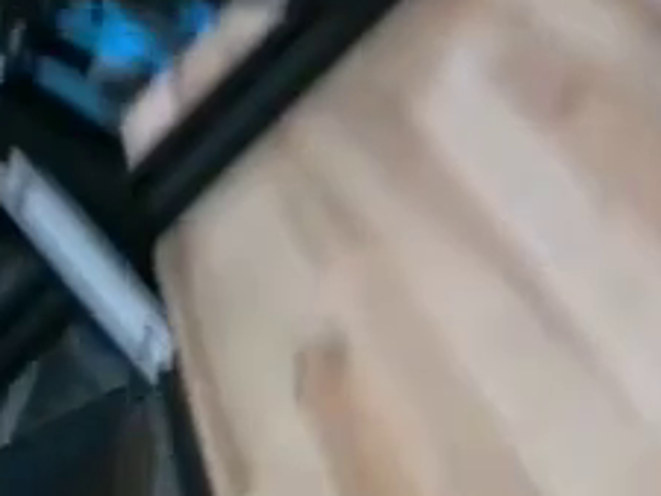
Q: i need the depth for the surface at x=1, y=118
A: 57.0 centimetres
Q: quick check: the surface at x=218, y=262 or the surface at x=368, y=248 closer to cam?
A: the surface at x=368, y=248
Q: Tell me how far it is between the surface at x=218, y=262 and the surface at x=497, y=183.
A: 19.7 centimetres
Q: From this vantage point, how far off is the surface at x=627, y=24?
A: 44.8 centimetres
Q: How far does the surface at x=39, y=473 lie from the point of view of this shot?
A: 8.3 centimetres
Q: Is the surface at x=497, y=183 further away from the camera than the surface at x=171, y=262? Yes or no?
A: no
